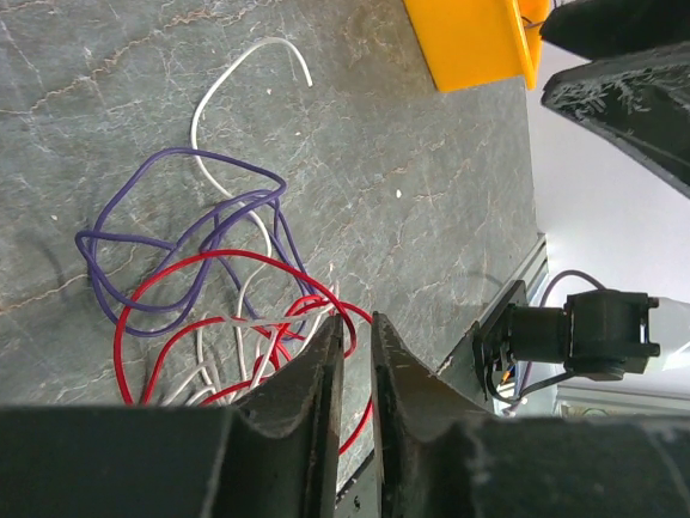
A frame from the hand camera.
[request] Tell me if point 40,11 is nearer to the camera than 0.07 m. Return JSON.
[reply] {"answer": false}
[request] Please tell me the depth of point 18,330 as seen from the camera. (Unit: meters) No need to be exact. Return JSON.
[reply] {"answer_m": 0.13}
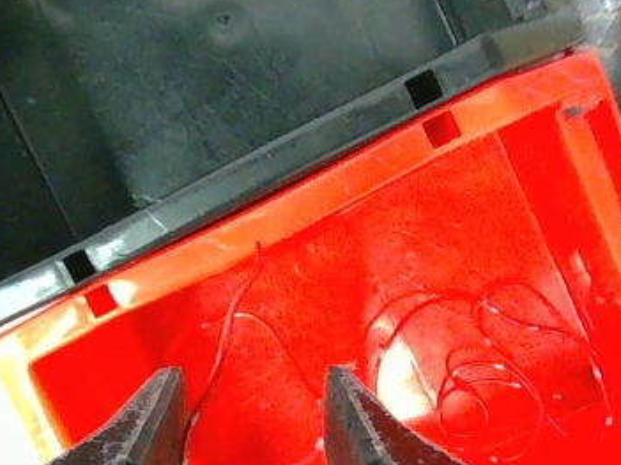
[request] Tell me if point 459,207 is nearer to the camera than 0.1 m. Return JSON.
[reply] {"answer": false}
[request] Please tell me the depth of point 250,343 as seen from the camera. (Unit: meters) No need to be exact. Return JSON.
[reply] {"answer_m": 0.24}
